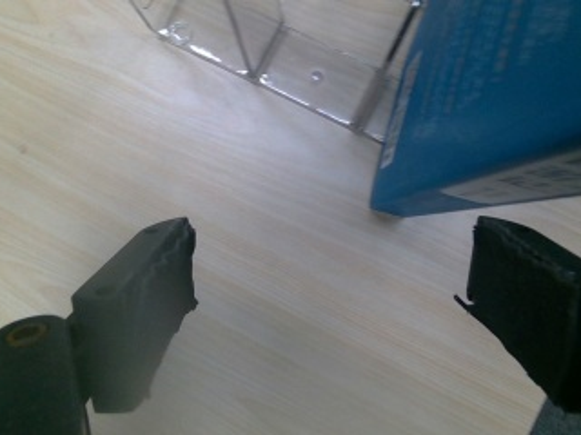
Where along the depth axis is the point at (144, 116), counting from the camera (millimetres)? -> 277 mm
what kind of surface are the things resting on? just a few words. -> a light wood-grain surface
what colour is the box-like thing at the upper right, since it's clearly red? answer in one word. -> blue
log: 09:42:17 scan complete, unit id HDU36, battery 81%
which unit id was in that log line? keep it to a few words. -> unit id HDU36
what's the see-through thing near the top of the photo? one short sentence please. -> it's a clear plastic holder or rack with dividers.
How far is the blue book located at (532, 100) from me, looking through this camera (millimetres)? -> 90 mm
